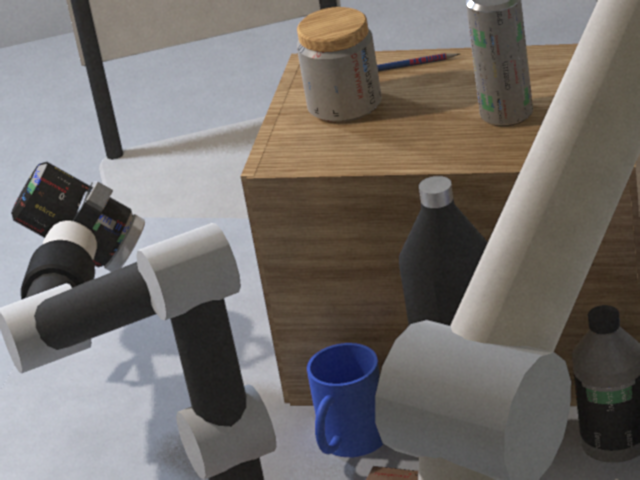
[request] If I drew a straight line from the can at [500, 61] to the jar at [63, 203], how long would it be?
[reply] 0.50 metres
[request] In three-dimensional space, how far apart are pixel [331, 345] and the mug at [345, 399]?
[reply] 0.09 metres
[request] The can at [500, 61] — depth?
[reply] 2.13 metres
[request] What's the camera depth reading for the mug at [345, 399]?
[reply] 2.18 metres
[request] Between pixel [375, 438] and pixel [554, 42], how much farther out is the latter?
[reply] 2.39 metres
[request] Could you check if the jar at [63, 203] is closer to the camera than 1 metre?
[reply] Nope
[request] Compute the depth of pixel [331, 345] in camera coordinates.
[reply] 2.26 metres
